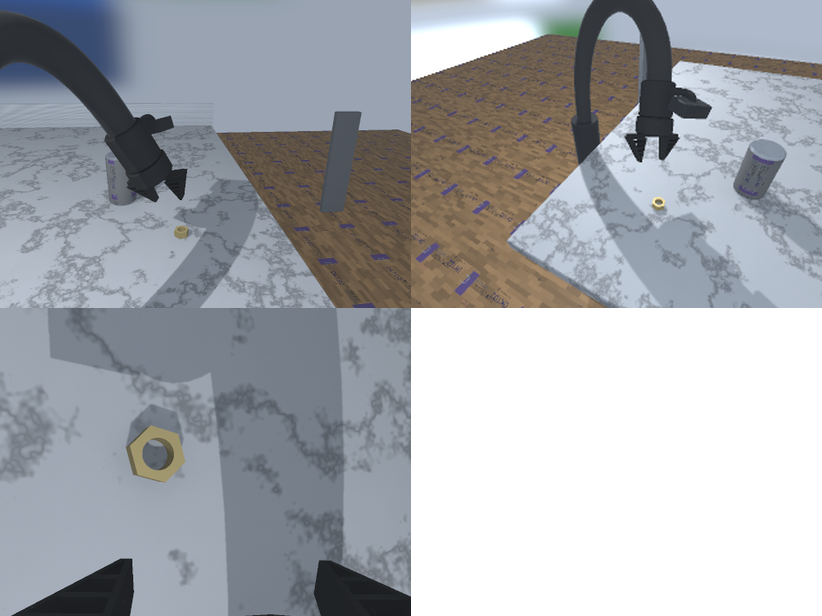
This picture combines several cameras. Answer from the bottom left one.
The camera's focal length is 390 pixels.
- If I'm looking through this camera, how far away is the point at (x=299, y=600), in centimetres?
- 23.8 cm
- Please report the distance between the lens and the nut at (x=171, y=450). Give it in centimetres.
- 20.3 cm
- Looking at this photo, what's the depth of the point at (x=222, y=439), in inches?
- 8.8 in
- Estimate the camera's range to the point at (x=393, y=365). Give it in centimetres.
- 26.8 cm
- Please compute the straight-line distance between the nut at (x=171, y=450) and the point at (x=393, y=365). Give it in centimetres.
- 16.8 cm
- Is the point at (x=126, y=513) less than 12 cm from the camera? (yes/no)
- no
